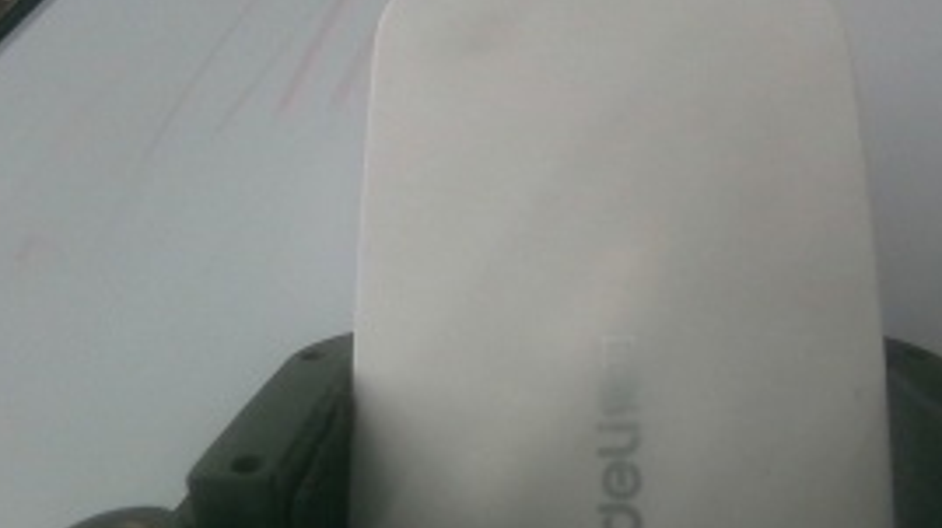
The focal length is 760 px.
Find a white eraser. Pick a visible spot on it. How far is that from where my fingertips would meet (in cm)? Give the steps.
Where the fingertips would meet: at (597, 386), depth ~ 11.4 cm
White eraser: at (621, 512), depth ~ 8.4 cm
Forward = object depth - fingertip depth = 8.4 - 11.4 = -3.0 cm
Right of the fingertips ~ 0.0 cm
Down from the fingertips ~ 1.2 cm
Distance = sqrt(forward**2 + right**2 + down**2) = sqrt((-3.0)**2 + 0.0**2 + 1.2**2) = 3.2 cm
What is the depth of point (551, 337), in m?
0.09
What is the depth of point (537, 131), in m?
0.09
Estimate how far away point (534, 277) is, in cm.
8.8
